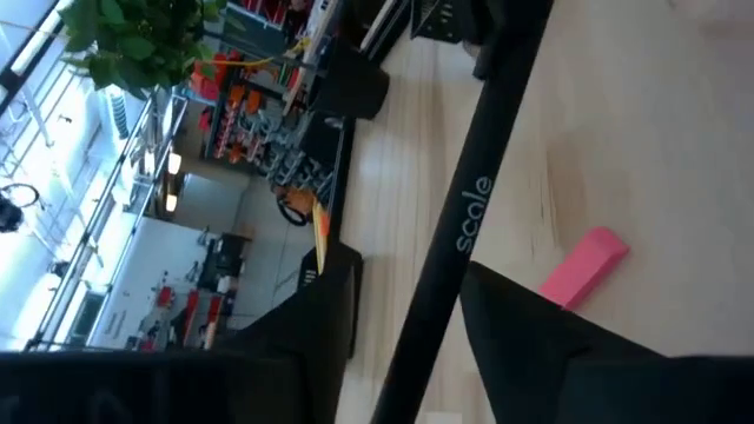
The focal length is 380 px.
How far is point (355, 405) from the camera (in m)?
0.392
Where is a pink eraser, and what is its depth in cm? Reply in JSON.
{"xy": [601, 251], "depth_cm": 19.4}
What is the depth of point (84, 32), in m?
0.428
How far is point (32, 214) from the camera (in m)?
3.438
